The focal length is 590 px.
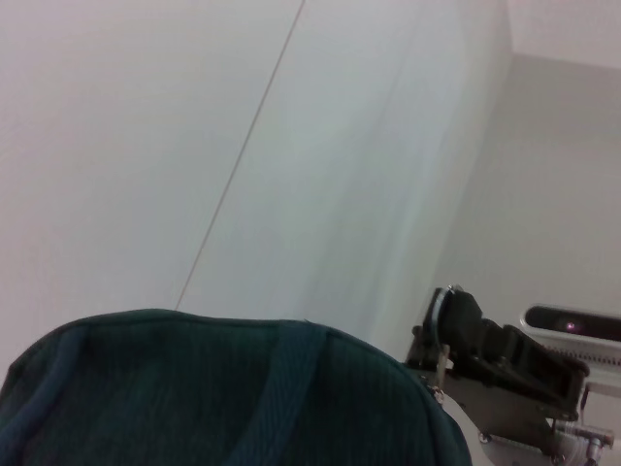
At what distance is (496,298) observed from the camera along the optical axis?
1.520m

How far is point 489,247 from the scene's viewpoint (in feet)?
5.087

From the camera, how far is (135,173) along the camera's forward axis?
563mm

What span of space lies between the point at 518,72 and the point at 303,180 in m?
1.040

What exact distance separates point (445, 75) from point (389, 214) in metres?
0.312

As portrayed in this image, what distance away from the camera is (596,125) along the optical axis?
1.539 meters

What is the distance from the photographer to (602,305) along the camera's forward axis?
1457mm

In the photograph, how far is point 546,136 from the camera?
156.8 centimetres

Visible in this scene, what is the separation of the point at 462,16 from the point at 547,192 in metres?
0.567

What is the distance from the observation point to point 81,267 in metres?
0.539

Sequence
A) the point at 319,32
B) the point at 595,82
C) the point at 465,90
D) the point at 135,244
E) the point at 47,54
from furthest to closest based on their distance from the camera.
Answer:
the point at 595,82 → the point at 465,90 → the point at 319,32 → the point at 135,244 → the point at 47,54

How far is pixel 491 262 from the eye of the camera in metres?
1.541

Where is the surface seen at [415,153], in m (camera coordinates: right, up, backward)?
(0.224, 0.165, -1.196)

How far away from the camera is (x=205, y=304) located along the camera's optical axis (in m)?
0.721

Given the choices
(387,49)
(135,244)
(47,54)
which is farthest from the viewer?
(387,49)

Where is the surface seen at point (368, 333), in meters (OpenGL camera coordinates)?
(0.135, -0.208, -1.252)

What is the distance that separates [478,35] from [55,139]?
1.086m

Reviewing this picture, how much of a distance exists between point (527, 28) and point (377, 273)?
0.813 metres

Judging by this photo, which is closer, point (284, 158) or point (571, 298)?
point (284, 158)

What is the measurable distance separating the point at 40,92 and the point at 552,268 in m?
1.345

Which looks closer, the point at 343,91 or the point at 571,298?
the point at 343,91

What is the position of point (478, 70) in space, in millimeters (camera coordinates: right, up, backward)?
(406, 386, -1390)

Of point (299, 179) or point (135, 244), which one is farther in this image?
point (299, 179)
